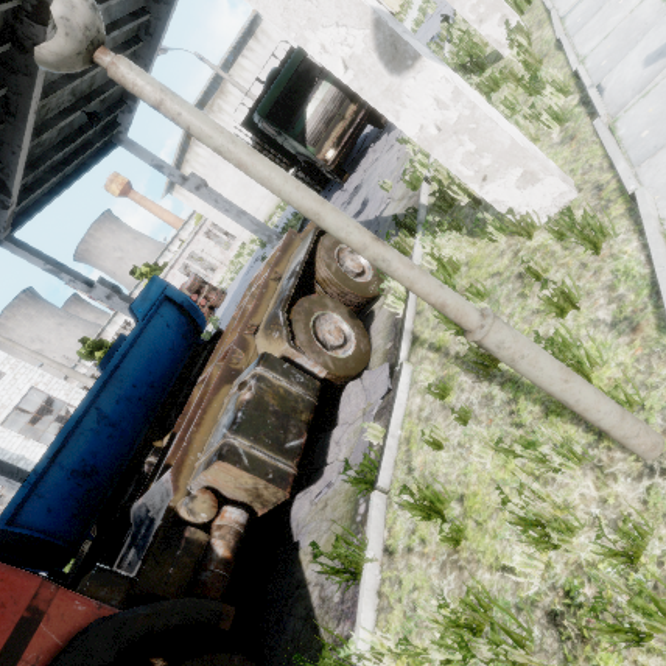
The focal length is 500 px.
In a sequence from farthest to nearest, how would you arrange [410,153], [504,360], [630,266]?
[410,153], [630,266], [504,360]

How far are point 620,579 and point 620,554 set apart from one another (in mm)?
181

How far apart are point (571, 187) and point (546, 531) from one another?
131 inches

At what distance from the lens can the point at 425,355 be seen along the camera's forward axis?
551cm

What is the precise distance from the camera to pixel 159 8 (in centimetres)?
1646

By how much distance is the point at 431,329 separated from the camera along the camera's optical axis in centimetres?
572

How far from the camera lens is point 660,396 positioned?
2.75 metres

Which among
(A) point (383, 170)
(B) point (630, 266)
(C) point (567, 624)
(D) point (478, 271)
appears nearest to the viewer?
(C) point (567, 624)

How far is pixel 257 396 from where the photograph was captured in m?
5.24

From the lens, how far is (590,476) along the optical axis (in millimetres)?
2886

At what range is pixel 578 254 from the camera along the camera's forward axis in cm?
408

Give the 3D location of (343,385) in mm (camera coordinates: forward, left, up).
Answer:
(6779, -161, -697)

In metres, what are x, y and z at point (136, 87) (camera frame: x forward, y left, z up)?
(1.81, 0.69, 0.87)

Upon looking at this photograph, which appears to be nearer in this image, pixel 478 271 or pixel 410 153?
pixel 478 271

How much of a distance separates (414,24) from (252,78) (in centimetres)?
1314

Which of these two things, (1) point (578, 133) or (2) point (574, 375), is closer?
(2) point (574, 375)

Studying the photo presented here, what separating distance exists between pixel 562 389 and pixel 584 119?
4200mm

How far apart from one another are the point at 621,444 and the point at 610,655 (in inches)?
39.5

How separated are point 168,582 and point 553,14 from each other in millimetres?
9229

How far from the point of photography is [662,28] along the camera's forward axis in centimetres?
469

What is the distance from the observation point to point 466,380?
179 inches

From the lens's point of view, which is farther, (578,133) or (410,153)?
(410,153)

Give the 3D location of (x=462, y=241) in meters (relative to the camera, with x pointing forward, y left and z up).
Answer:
(5.87, -1.58, 1.10)
